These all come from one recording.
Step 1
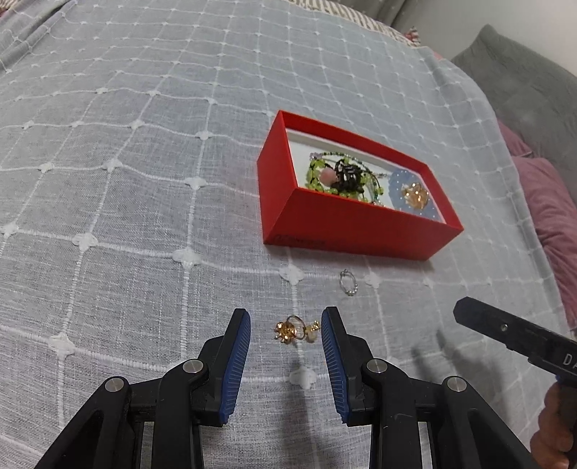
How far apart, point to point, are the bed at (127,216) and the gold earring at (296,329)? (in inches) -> Around 5.4 inches
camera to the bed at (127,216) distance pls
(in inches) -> Around 6.2 inches
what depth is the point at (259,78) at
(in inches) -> Around 14.4 inches
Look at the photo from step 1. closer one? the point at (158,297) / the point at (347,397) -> The point at (347,397)
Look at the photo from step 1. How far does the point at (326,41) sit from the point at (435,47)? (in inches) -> Around 62.4 inches
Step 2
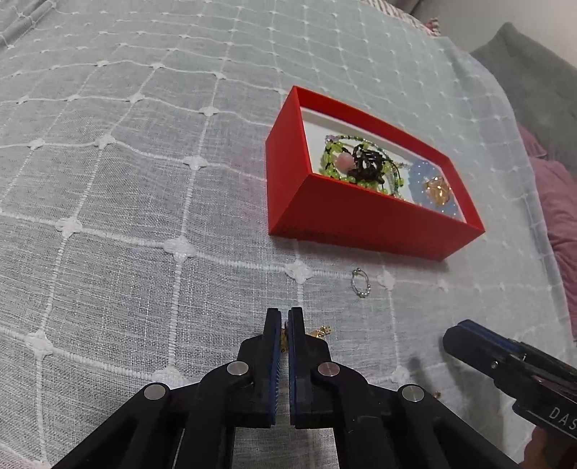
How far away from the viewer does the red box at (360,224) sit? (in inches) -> Around 6.4 inches
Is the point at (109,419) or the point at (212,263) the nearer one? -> The point at (109,419)
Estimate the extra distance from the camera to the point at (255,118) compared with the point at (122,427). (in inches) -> Around 7.0 inches
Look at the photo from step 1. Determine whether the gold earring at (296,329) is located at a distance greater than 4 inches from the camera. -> Yes
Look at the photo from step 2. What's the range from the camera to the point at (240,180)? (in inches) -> Around 7.1 inches
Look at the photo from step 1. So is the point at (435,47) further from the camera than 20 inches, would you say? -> Yes
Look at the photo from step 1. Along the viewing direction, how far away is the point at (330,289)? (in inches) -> Around 7.4 inches
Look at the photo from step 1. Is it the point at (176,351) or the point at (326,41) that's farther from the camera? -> The point at (326,41)
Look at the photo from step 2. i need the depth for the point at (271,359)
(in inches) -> Around 3.2 inches
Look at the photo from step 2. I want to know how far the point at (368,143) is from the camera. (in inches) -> Around 7.5 inches
